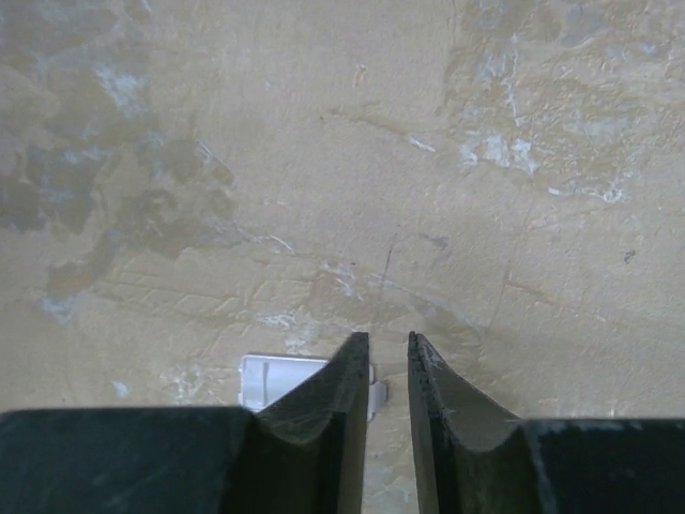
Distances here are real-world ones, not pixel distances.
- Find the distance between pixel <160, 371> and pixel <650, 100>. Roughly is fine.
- 9 in
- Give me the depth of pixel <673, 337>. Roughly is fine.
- 6 in
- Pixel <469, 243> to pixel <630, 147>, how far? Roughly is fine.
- 3 in
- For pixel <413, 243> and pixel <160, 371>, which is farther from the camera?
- pixel <160, 371>
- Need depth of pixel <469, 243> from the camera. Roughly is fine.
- 7 in
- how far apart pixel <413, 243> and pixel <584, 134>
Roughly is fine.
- 3 in
